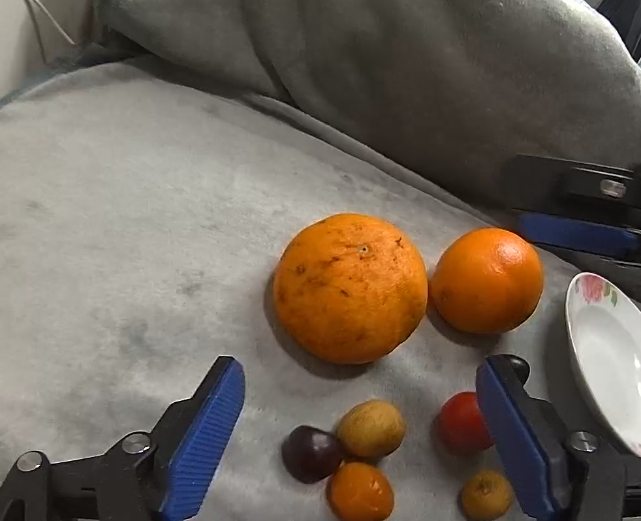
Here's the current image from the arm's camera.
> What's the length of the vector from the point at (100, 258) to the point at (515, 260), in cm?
22.1
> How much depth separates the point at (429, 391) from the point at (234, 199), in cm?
3.0
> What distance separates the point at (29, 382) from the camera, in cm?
12.5
